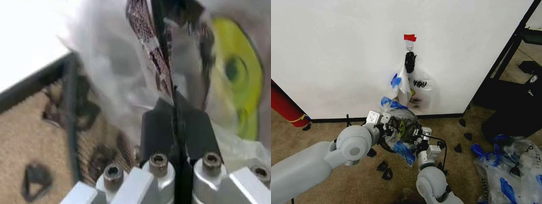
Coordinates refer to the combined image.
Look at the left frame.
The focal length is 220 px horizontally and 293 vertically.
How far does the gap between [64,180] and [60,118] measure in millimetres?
108

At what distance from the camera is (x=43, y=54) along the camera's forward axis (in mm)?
464

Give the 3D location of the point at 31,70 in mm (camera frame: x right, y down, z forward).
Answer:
(-218, -49, 483)

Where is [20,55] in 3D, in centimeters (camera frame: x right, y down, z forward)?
(-21.8, -6.6, 43.7)

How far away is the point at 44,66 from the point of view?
49.2cm

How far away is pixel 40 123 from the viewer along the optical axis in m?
0.529

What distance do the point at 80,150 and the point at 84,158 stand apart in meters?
0.017

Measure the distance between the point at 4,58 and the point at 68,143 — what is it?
0.182m

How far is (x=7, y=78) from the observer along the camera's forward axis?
0.465 meters

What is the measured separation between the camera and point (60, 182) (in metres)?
0.490

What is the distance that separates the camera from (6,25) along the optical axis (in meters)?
0.377

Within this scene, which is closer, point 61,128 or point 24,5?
point 24,5

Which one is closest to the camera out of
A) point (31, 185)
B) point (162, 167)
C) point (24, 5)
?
point (162, 167)

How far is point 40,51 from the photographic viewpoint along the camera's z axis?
45.5 centimetres

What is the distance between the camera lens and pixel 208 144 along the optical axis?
100 millimetres

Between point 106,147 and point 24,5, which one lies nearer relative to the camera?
point 24,5

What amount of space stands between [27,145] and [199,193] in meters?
0.506

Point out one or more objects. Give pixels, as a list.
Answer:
- bag (112, 55)
